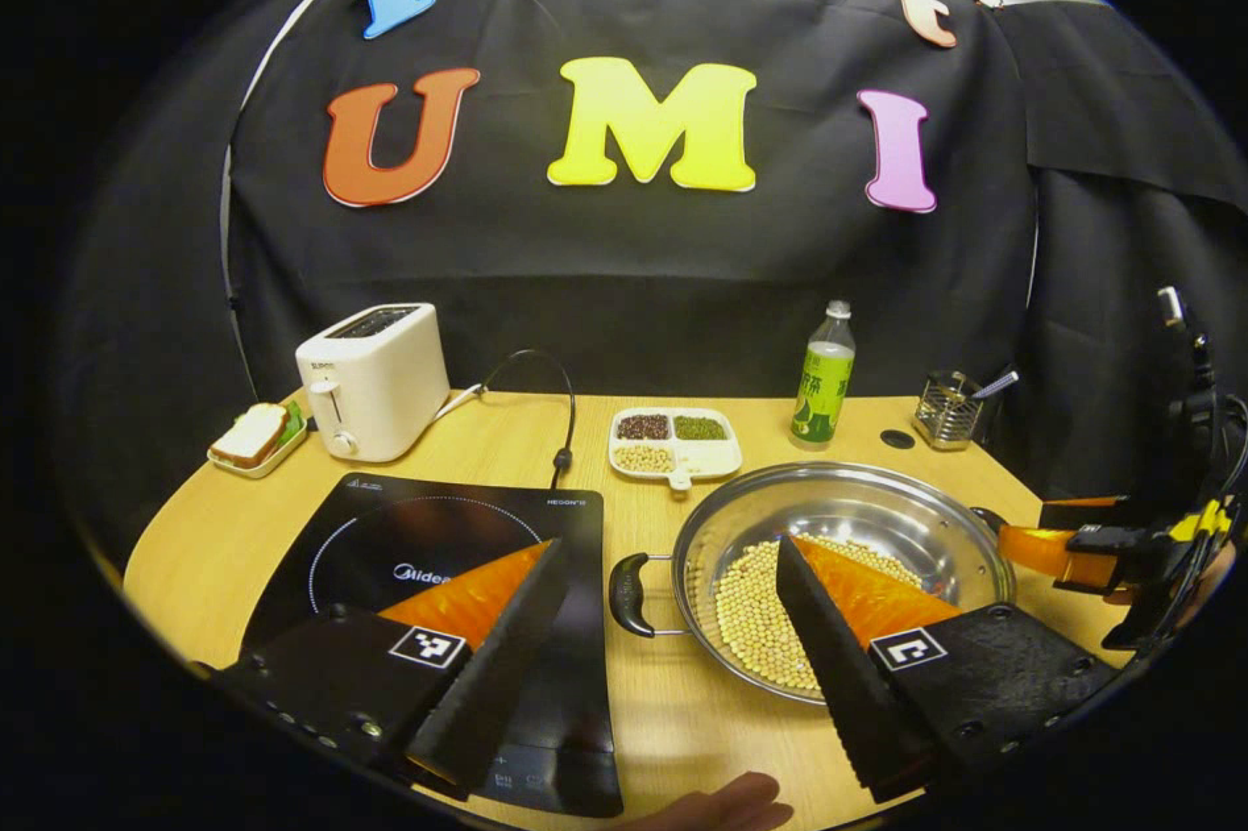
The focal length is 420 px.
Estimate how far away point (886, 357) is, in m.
0.749
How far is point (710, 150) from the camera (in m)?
0.602
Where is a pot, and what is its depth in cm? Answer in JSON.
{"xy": [837, 499], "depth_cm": 33.4}
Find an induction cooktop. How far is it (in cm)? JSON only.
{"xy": [398, 532], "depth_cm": 25.3}
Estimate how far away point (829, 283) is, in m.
0.700
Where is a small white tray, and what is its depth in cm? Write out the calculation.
Position in the image: (708, 457)
Endpoints: (609, 449), (739, 449)
Apparent span = 739 - 609 = 130 px
True span ~ 15.4 cm
Distance = focal length * true span / apparent span = 420 * 15.4 / 130 = 49.8 cm
